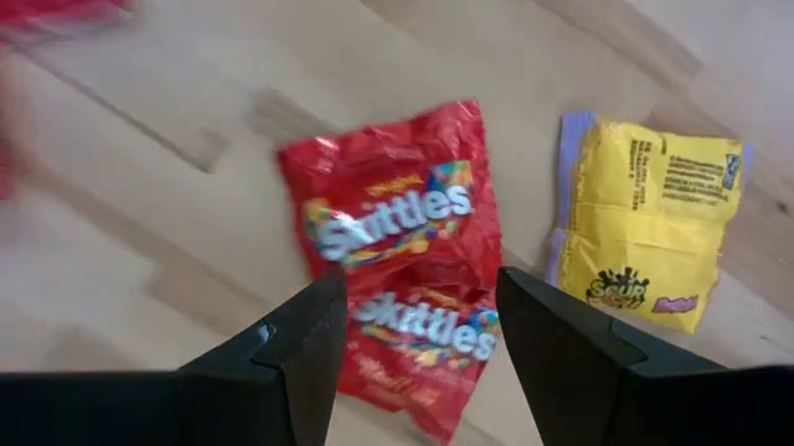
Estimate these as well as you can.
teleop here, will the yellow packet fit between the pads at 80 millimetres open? Yes
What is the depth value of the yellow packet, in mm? 144 millimetres
